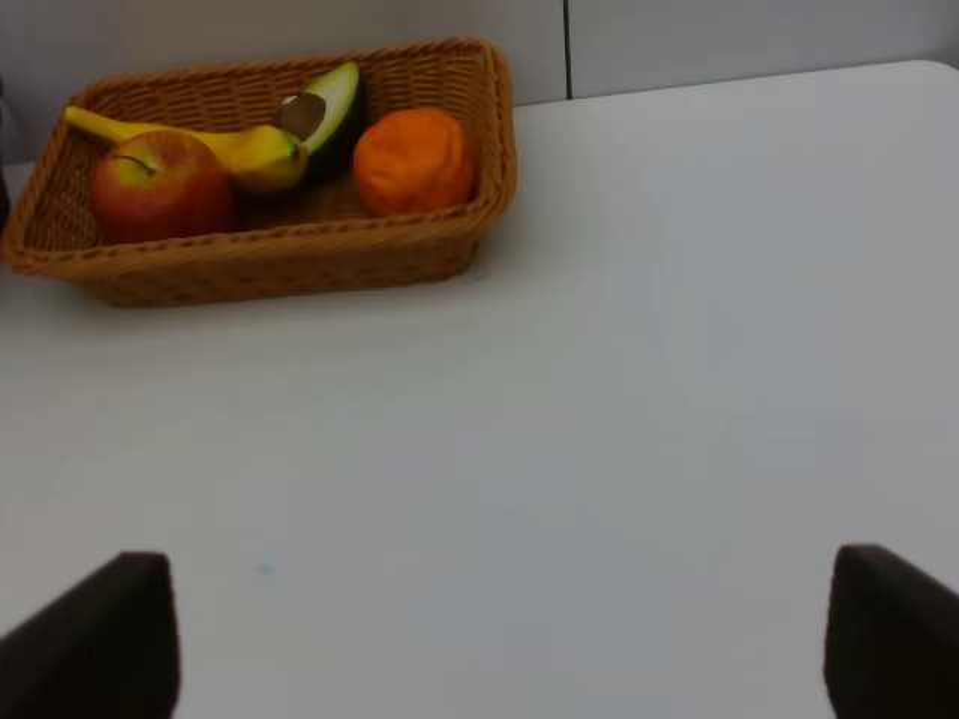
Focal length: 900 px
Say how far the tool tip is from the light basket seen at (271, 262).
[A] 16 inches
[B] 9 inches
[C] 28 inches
A

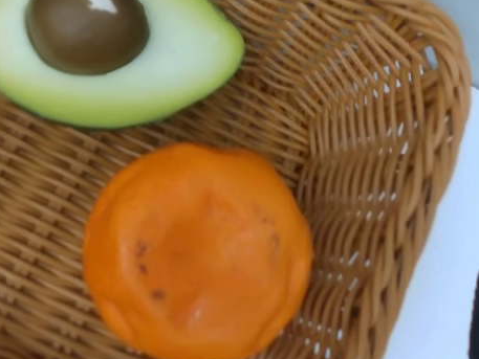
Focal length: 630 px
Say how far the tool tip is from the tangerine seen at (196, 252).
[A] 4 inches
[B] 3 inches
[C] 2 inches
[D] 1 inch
B

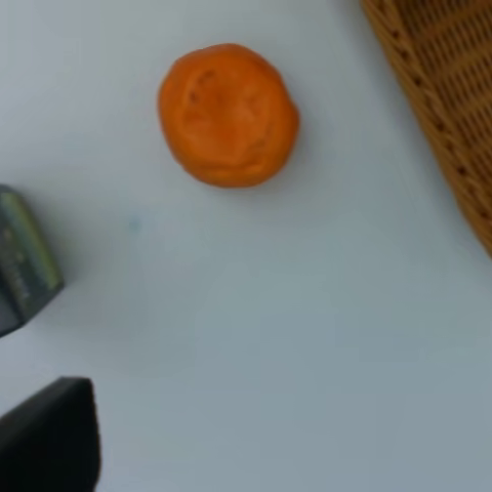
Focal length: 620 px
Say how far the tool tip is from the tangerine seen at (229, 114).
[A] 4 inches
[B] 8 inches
B

